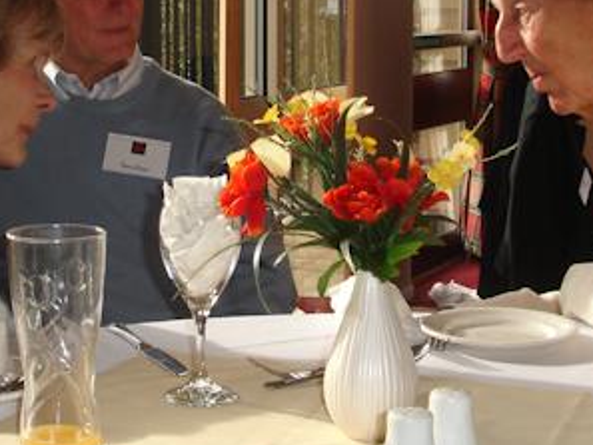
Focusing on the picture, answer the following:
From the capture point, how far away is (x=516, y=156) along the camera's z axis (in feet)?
11.2

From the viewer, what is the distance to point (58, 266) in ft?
3.97

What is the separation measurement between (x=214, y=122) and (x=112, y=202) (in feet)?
0.88

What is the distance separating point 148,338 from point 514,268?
1.83 meters

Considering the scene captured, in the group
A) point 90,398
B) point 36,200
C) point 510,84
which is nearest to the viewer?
point 90,398

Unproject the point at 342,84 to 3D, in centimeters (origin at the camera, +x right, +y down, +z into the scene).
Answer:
(20, -59, 549)

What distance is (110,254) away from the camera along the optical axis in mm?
2352

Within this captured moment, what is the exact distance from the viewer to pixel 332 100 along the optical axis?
1332 mm

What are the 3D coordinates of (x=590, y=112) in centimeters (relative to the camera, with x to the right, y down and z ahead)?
(51, -19, 226)

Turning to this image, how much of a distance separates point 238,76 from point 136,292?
1.96 m

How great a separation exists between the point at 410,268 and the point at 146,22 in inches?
73.3

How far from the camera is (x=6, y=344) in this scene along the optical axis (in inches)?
58.4

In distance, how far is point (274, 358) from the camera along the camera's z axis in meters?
1.59

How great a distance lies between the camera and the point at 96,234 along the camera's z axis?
1245 millimetres

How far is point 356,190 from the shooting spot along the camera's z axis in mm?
1251

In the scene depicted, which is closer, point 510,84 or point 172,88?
point 172,88

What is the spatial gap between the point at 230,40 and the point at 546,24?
206cm

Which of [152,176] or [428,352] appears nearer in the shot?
[428,352]

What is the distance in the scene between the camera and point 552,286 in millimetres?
3237

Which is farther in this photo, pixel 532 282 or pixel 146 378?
pixel 532 282

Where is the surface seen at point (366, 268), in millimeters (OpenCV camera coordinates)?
(69, 46, 1295)

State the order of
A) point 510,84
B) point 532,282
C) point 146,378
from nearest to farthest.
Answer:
1. point 146,378
2. point 532,282
3. point 510,84

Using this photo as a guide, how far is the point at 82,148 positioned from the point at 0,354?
3.34 feet
